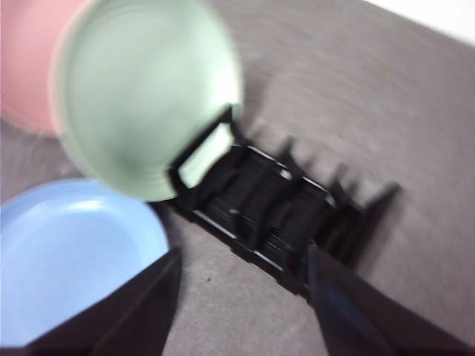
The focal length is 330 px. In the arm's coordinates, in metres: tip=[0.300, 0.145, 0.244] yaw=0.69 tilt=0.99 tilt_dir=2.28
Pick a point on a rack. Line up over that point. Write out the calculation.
Rack: at (278, 211)
Spot straight below the gripper: (248, 351)
Error right in the image ≈ 0.032 m
Error up in the image ≈ 0.129 m
Image right, in the arm's axes = (cos(yaw), sin(yaw)) = (cos(0.69), sin(0.69)) = (0.771, 0.637)
Image up, in the arm's axes = (-sin(yaw), cos(yaw)) = (-0.637, 0.771)
Move = error right × image right + error up × image up = 0.032 × (0.771, 0.637) + 0.129 × (-0.637, 0.771) = (-0.058, 0.120) m
Goal = tip + move = (0.300, 0.145) + (-0.058, 0.120) = (0.242, 0.265) m
Length of the move = √((-0.058)² + 0.120²) = 0.133 m
Lined up before moving (within 0.02 m)? 0.133 ≥ 0.02, so no
